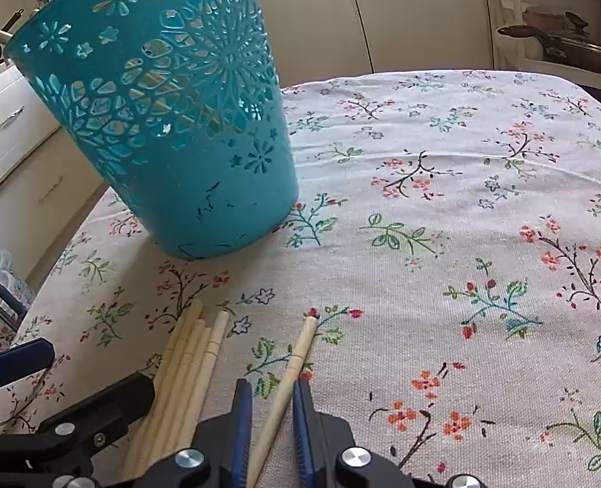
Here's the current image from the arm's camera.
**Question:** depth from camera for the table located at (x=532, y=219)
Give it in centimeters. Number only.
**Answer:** 15.6

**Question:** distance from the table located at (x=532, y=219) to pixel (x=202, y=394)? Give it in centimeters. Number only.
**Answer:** 18.0

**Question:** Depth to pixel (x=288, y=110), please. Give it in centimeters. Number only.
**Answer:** 32.1

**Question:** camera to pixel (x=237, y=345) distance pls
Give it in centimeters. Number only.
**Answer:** 14.6

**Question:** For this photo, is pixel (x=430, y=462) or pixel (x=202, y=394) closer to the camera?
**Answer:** pixel (x=430, y=462)

